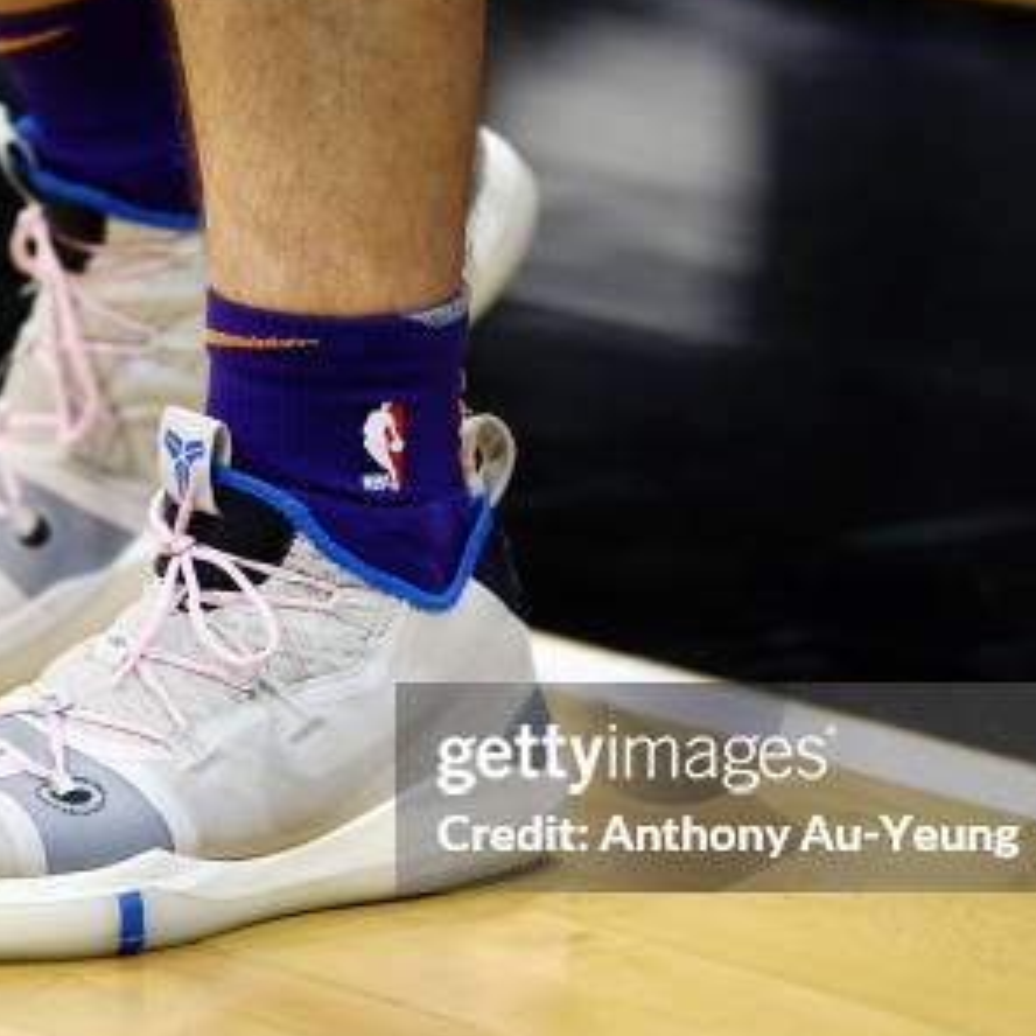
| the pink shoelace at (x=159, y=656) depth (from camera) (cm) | 197.2 |
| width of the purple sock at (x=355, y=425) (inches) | 3.6 |
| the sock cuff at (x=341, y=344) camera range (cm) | 193.2 |
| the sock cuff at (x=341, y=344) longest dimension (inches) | 3.6 |
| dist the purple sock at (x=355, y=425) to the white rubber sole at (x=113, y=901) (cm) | 18.9 |
